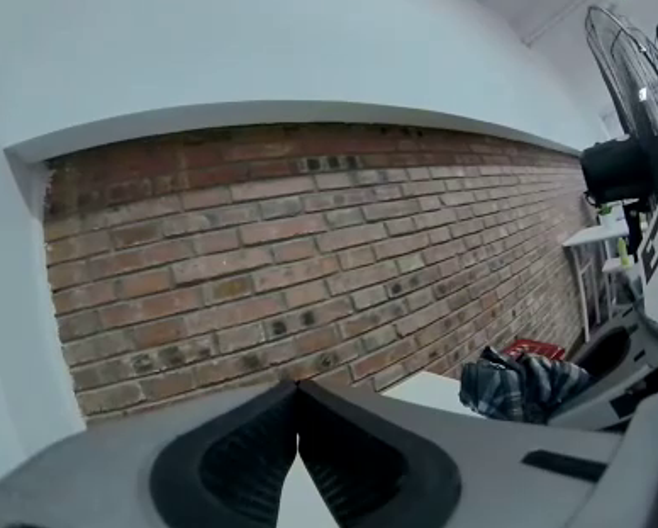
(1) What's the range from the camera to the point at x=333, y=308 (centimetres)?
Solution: Its depth is about 67.8cm.
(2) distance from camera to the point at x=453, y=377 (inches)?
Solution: Maybe 32.9in.
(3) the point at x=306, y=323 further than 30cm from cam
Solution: Yes.
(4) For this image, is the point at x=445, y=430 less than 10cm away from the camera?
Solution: Yes.
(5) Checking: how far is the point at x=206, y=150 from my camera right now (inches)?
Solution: I'd estimate 23.4in.
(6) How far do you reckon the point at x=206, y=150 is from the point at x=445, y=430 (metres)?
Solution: Close to 0.727m.
